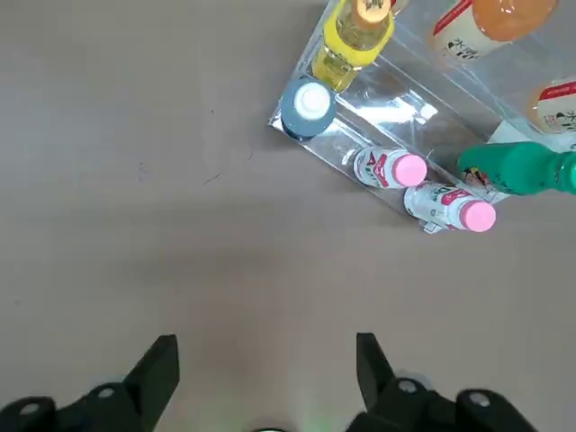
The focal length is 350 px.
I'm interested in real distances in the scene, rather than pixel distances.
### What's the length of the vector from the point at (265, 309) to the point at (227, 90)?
Approximately 40.2 cm.

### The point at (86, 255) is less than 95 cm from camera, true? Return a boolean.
True

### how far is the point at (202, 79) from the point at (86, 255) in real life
Roughly 38.1 cm in a straight line.

